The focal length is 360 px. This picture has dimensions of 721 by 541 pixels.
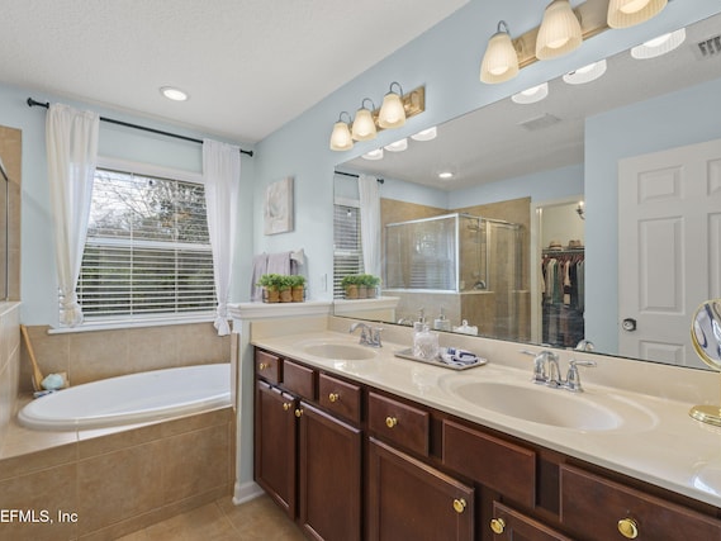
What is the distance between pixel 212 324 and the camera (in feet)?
10.1

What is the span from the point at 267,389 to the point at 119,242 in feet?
5.90

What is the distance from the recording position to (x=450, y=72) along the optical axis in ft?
5.69

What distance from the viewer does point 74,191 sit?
242 centimetres

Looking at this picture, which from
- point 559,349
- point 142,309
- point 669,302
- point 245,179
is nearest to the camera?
point 669,302

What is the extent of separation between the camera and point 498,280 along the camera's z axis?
1.59 m

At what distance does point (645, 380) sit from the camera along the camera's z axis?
3.77 feet

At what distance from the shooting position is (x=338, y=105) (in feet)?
7.78

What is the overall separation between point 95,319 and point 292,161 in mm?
1913

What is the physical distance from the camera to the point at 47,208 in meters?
2.36

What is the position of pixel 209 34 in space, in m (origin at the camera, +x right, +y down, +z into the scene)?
(-0.79, -1.22, 1.82)

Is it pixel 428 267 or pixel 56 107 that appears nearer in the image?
pixel 428 267

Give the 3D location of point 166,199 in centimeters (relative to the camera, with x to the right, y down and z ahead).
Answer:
(-163, -59, 292)

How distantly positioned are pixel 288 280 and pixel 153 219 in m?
1.43

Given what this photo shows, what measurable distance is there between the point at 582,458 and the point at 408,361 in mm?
844

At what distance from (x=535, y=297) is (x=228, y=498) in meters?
2.01

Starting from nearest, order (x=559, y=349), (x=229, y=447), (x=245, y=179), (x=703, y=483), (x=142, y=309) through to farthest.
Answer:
(x=703, y=483) → (x=559, y=349) → (x=229, y=447) → (x=142, y=309) → (x=245, y=179)

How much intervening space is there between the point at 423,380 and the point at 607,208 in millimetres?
869

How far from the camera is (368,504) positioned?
1.33m

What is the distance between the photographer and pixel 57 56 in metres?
1.95

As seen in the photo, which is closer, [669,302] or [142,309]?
[669,302]

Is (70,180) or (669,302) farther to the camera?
(70,180)

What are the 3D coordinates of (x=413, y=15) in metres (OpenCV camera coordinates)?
(0.25, -1.22, 1.73)
